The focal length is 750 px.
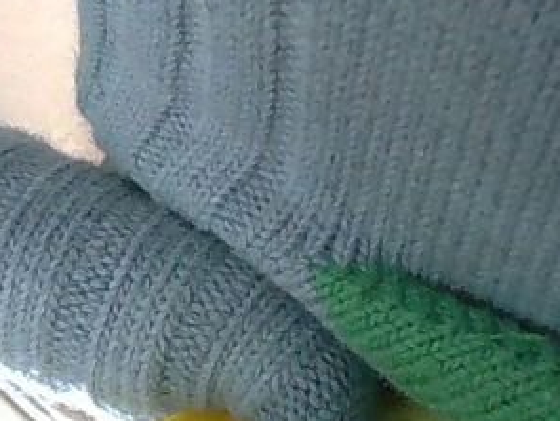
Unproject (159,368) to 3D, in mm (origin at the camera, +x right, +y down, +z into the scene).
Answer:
(-12, 16, 78)

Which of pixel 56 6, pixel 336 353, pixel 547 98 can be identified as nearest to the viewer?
pixel 547 98

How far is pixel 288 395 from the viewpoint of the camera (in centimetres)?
7.5

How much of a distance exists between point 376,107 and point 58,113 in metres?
0.079

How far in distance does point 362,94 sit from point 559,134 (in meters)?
0.016

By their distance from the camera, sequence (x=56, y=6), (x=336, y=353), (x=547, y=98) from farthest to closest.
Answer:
(x=56, y=6)
(x=336, y=353)
(x=547, y=98)

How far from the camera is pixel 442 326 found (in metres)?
0.067

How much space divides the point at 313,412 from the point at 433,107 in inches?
1.29

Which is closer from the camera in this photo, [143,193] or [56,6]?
[143,193]

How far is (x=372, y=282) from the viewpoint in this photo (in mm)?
70

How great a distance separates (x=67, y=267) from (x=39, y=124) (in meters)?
0.064

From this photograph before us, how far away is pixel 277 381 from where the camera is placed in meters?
0.075

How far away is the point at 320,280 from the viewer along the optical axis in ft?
0.234

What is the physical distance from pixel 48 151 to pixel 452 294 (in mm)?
49

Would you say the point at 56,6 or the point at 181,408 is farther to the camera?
the point at 56,6

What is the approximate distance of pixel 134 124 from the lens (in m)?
0.079

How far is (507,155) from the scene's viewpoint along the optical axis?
0.060 meters

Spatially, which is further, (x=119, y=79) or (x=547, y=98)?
(x=119, y=79)

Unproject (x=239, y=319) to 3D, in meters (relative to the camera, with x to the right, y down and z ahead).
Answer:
(-0.004, 0.011, 0.076)

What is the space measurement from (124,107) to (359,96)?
0.091 ft

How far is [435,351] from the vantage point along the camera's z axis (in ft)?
0.222

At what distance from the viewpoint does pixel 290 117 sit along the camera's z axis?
6.7 cm

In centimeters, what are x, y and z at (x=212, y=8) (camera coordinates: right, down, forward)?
(-0.6, -1.8, 6.6)
